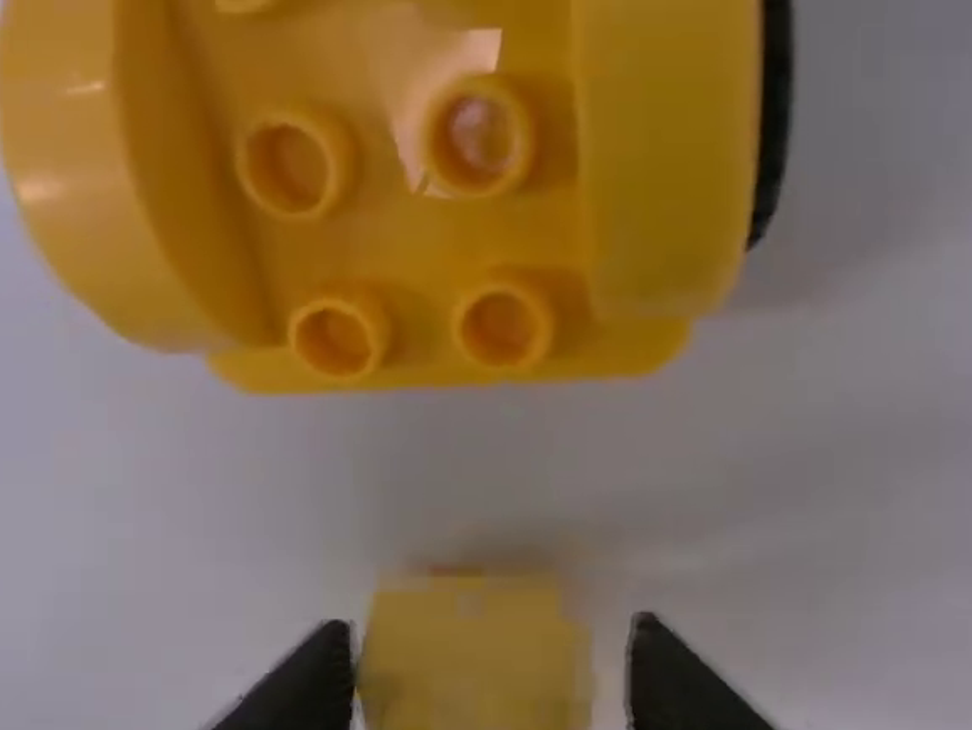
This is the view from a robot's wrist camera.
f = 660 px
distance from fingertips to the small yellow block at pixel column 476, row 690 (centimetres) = 1.2
